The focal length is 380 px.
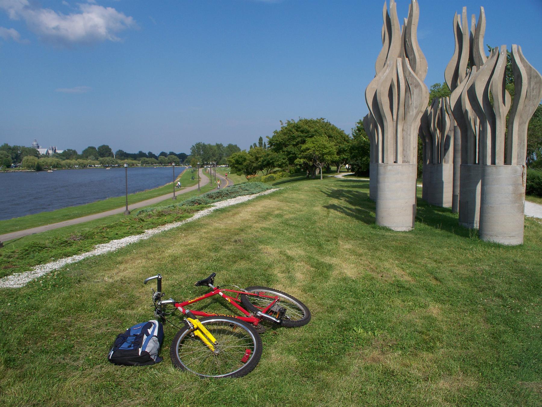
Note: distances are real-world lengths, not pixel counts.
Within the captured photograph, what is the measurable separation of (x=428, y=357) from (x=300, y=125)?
4509 cm

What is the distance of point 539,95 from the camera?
1016cm

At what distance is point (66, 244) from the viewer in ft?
33.3

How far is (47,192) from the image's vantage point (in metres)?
66.2

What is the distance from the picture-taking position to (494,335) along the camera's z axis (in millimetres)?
5855

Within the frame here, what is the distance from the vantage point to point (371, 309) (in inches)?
262

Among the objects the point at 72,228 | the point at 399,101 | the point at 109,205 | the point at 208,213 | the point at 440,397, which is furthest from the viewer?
the point at 109,205

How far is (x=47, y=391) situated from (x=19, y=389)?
289 millimetres

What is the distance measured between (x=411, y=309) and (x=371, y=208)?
10.8 meters

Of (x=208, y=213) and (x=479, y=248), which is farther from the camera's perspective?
(x=208, y=213)

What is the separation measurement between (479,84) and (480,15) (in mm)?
4938

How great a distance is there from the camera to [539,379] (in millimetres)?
4738

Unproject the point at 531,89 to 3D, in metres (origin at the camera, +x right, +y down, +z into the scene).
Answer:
(6.92, -3.02, 10.20)

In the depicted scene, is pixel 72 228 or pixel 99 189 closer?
pixel 72 228

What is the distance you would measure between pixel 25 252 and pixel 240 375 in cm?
724

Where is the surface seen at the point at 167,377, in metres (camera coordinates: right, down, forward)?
(-1.20, 2.03, 4.46)

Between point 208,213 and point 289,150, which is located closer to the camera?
point 208,213

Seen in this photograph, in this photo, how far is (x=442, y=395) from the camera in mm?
4430

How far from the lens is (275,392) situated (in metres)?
4.36

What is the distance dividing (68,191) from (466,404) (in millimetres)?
74965

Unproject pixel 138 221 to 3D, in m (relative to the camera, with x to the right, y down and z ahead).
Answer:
(-4.67, 0.62, 13.52)

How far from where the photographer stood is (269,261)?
28.4 feet

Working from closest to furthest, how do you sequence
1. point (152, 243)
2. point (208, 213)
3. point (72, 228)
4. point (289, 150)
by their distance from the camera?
point (152, 243), point (208, 213), point (72, 228), point (289, 150)
